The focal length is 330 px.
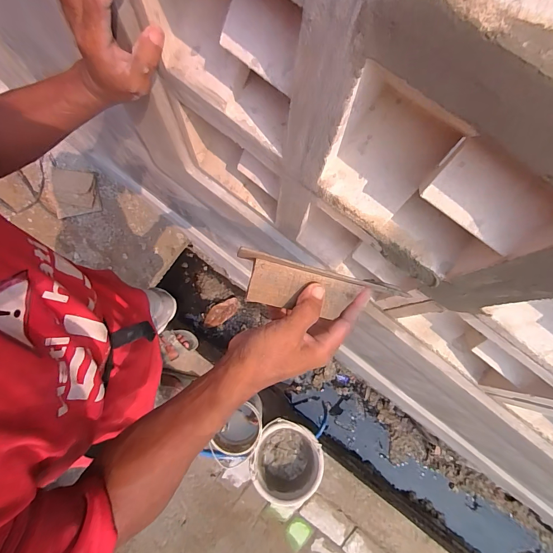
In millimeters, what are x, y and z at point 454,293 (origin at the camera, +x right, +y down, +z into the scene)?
(179, 17, 334)

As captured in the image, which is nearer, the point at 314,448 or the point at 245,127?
the point at 245,127

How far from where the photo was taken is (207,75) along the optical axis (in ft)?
1.10

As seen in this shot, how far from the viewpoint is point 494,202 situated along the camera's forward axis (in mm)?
239

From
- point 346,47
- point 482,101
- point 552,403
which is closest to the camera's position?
point 482,101

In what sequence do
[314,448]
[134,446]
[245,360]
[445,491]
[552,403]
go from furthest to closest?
[445,491]
[314,448]
[552,403]
[134,446]
[245,360]

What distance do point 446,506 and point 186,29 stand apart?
195.6 cm

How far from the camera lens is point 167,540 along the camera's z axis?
1187 mm

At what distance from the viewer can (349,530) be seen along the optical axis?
3.957 feet

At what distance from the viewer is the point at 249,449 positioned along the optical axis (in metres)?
1.08

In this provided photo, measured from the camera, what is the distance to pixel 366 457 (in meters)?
1.55

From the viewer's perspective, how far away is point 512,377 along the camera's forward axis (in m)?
0.42

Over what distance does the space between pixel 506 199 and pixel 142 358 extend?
521mm

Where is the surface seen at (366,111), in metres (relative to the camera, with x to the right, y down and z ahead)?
(0.078, -0.144, 0.289)

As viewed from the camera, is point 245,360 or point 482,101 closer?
point 482,101

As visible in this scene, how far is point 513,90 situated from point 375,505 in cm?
145.0

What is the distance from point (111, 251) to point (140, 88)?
3.392 feet

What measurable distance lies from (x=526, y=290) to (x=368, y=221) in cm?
14.4

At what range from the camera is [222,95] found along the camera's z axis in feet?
1.11

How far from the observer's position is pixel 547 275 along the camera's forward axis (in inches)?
9.10

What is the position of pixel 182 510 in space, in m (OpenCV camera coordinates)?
(-0.345, 0.858, 1.221)

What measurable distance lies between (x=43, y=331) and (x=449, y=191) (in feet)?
1.17

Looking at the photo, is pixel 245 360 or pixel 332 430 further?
pixel 332 430
